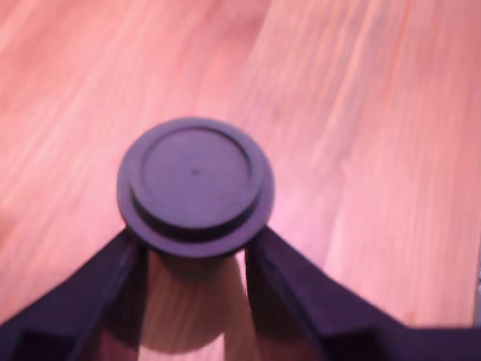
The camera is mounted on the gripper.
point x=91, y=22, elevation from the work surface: 0.0 cm
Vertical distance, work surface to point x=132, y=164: 4.5 cm
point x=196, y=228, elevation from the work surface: 4.8 cm
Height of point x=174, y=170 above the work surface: 4.5 cm
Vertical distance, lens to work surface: 14.8 cm
